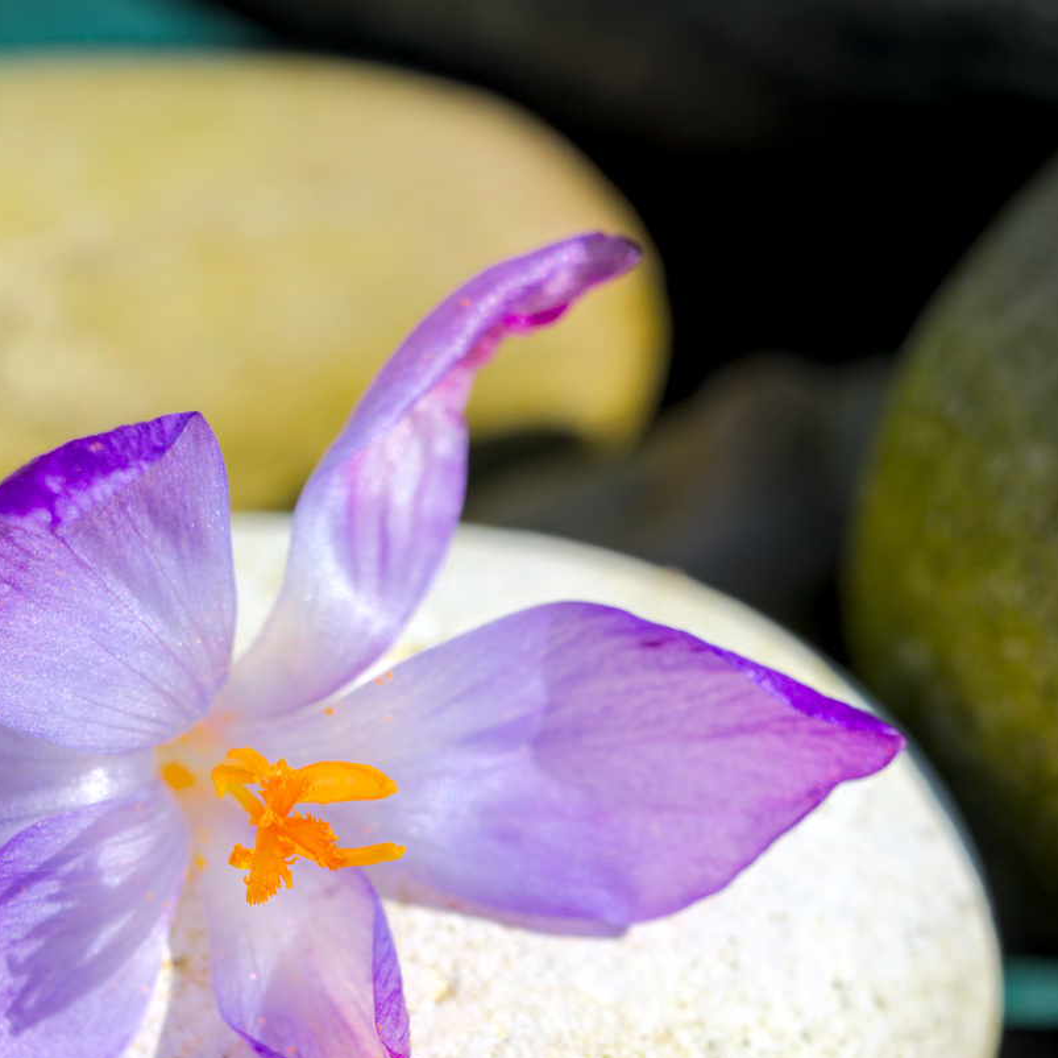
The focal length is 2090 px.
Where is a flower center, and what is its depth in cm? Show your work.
Pixel: (293, 825)
Edges: (212, 787), (402, 846)
Span in the image = √((402 − 212)² + (846 − 787)²) = 199 px
True span ≈ 1.1 cm
Distance = focal length × true span ÷ span in the image = 2090 × 1.1 ÷ 199 = 11.6 cm
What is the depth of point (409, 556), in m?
0.12
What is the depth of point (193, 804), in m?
0.12
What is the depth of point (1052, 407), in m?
0.15
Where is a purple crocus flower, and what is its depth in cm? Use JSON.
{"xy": [228, 763], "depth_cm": 11.8}
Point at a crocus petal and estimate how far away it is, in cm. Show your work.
Pixel: (581, 763)
Edges: (261, 745), (895, 751)
Span in the image = √((895 − 261)² + (751 − 745)²) = 634 px
True span ≈ 3.6 cm
Distance = focal length × true span ÷ span in the image = 2090 × 3.6 ÷ 634 = 11.9 cm
